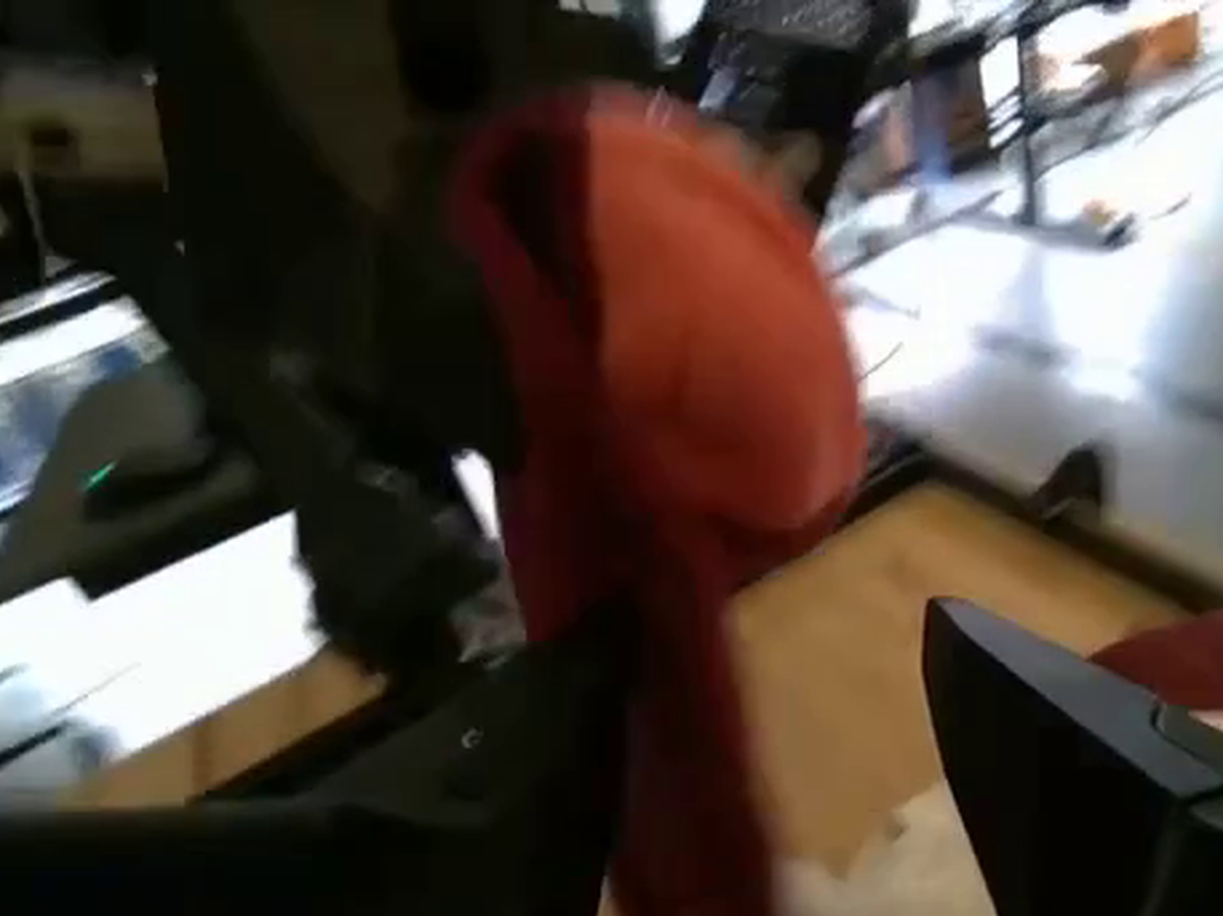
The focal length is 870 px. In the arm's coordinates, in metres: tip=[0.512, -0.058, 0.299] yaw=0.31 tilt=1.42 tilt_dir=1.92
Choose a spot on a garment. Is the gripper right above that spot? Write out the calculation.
Garment: at (674, 425)
Spot straight below the gripper: (796, 627)
Gap right in the image ≈ -0.007 m
Gap up in the image ≈ 0.001 m
Image right, in the arm's axes = (cos(yaw), sin(yaw)) = (cos(0.31), sin(0.31)) = (0.952, 0.305)
Image up, in the arm's axes = (-sin(yaw), cos(yaw)) = (-0.305, 0.952)
Move = gap right * image right + gap up * image up = -0.007 * (0.952, 0.305) + 0.001 * (-0.305, 0.952) = (-0.007, -0.001) m
Goal = tip + move = (0.512, -0.058) + (-0.007, -0.001) = (0.505, -0.059) m
Distance to move = sqrt((-0.007)^2 + (-0.001)^2) = 0.007 m
Lined up (within 0.02 m)? 0.007 < 0.02, so yes
